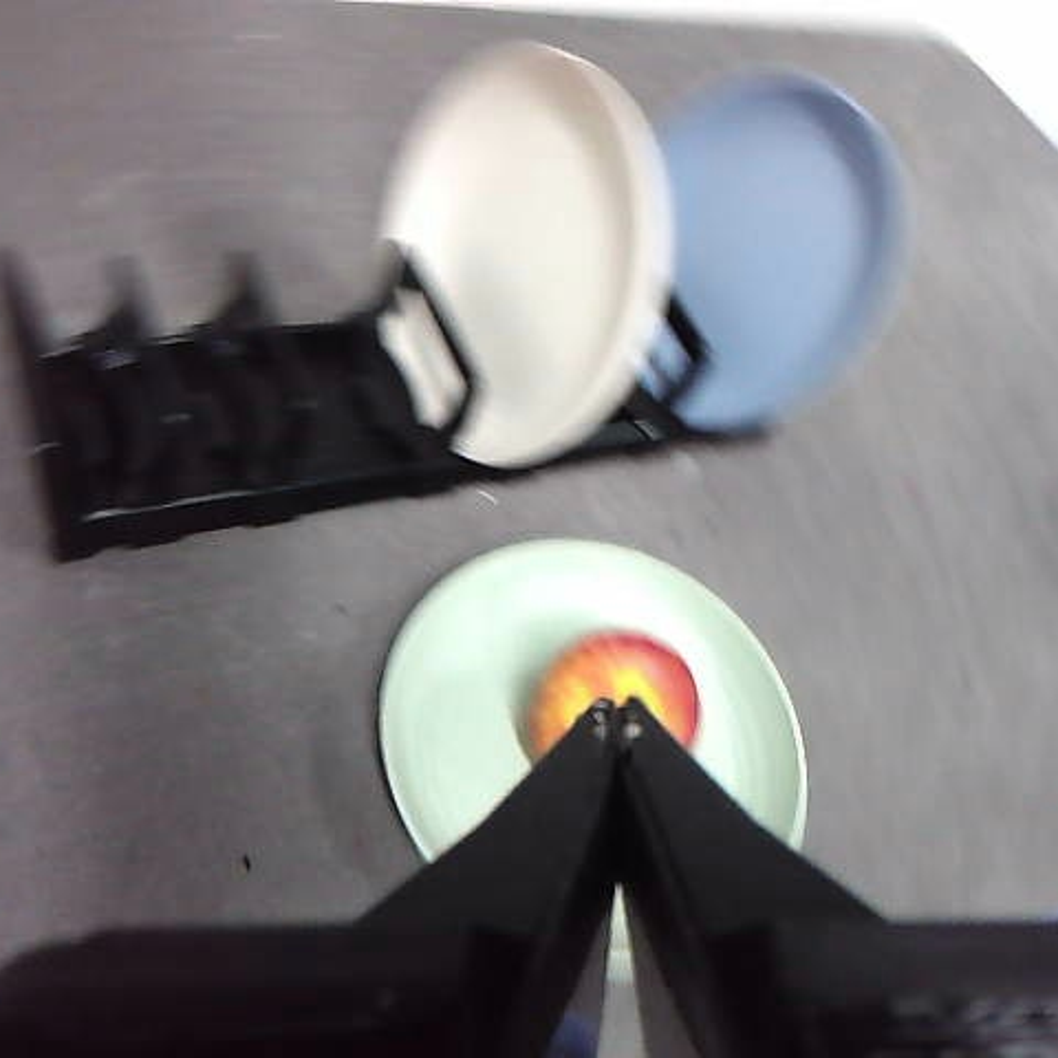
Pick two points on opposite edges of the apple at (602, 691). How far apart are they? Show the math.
Actual span ≈ 7.1 cm
Edges: (535, 697), (695, 685)
Apparent span = √((695 − 535)² + (697 − 685)²) = 160 px
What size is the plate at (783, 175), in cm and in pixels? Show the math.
Actual span ≈ 19.0 cm
Edges: (778, 72), (795, 405)
Apparent span = √((795 − 778)² + (405 − 72)²) = 333 px
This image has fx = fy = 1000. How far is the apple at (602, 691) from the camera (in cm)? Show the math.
Depth = focal length × actual span ÷ apparent span = 1000 × 7.1 ÷ 160 = 44.4 cm
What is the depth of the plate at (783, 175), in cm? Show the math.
Depth = focal length × actual span ÷ apparent span = 1000 × 19.0 ÷ 333 = 57.1 cm
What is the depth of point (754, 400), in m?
0.57
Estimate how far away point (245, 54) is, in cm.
70.2
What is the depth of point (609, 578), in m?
0.51
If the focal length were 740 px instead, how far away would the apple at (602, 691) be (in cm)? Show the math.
Depth = focal length × actual span ÷ apparent span = 740 × 7.1 ÷ 160 = 32.8 cm
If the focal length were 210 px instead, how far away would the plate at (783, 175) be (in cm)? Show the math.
Depth = focal length × actual span ÷ apparent span = 210 × 19.0 ÷ 333 = 12.0 cm
